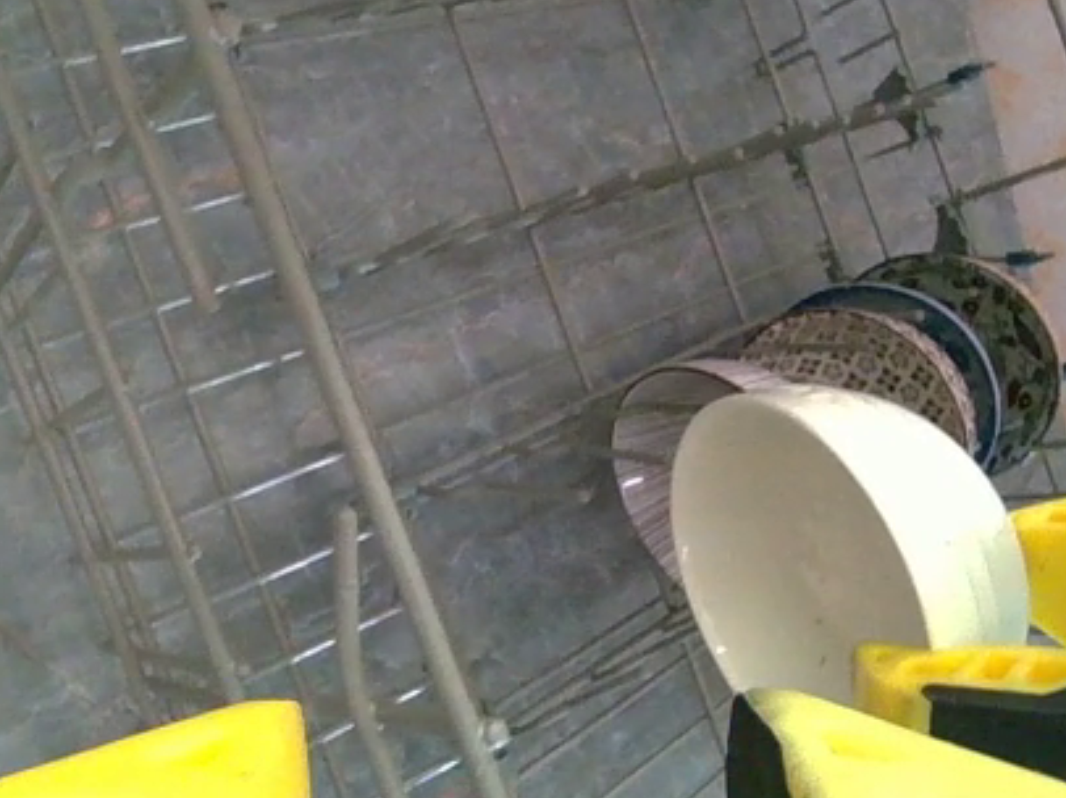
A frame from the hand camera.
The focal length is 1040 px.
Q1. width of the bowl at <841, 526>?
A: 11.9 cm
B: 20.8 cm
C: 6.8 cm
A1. C

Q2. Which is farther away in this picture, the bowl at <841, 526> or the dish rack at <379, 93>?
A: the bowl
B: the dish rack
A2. B

